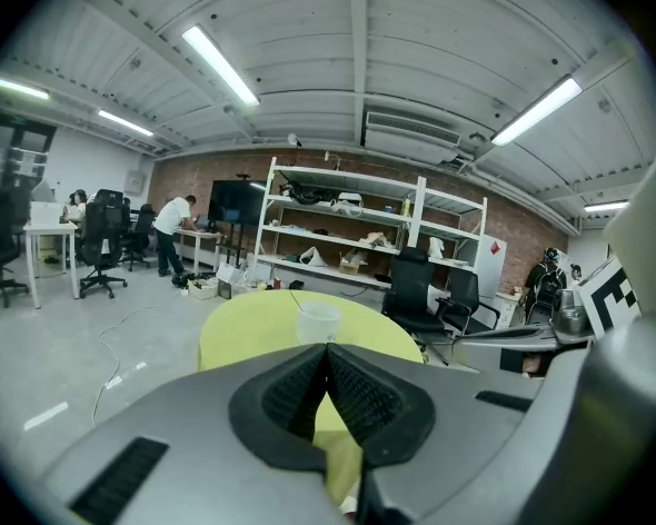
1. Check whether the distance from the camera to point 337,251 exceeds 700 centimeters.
No
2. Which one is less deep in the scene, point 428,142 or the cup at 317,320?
The cup at 317,320 is nearer the lens.
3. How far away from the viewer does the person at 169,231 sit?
I'd say 225.5 centimeters.
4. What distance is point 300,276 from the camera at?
That's 306.2 centimeters.
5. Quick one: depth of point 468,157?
214.2 centimeters or so.
